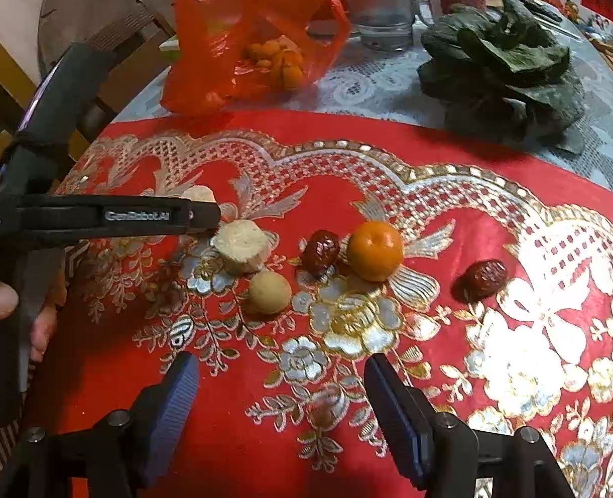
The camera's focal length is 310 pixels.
Work out how far the point at x=456, y=143 is from the camera's viewpoint. Tell me briefly. Close to 21.8 cm.
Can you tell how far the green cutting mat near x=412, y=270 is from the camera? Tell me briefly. I can't spot any green cutting mat.
What distance separates the mandarin near x=374, y=250 from the point at x=466, y=298? Tell me briefly. About 6.2 cm, straight-line.
Locate a pale ball with one point. x=268, y=291
